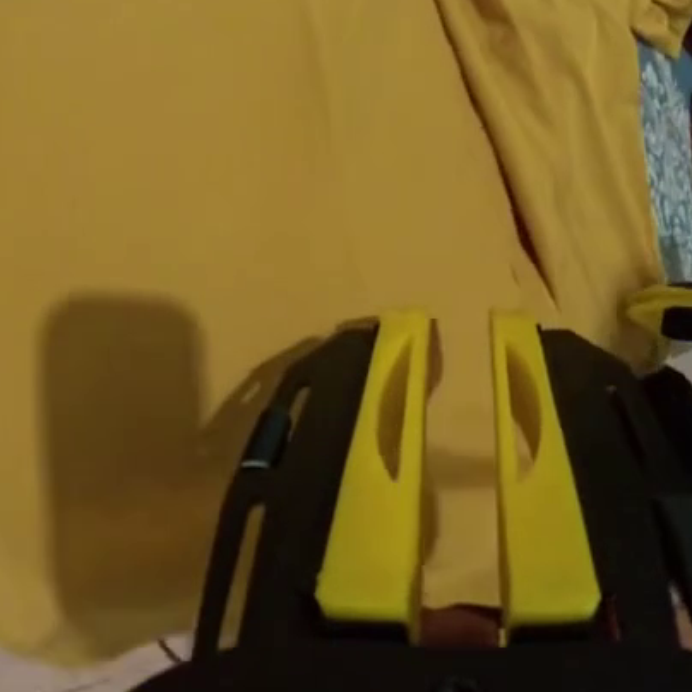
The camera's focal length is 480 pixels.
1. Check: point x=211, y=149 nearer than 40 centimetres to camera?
Yes
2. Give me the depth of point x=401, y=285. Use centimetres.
Approximately 26.2 centimetres
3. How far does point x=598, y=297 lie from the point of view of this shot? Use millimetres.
Approximately 350 millimetres
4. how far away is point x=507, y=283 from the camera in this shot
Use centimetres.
Approximately 30.8 centimetres
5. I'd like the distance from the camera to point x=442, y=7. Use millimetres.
Approximately 283 millimetres
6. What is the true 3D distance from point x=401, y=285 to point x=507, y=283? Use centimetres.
Approximately 9.0 centimetres
